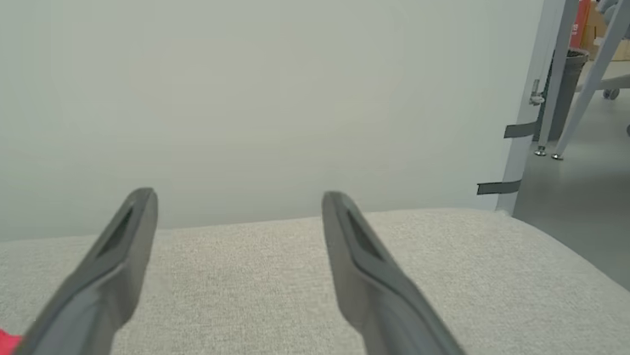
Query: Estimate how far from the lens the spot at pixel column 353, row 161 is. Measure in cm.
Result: 64.0 cm
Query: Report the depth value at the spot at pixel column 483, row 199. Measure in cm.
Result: 71.3 cm
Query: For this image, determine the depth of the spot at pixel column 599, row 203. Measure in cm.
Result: 150.5 cm
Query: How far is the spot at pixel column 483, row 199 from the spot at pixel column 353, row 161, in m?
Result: 0.221 m
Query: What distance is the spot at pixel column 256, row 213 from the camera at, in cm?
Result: 65.0 cm
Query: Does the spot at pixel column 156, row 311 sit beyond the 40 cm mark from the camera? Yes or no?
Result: No
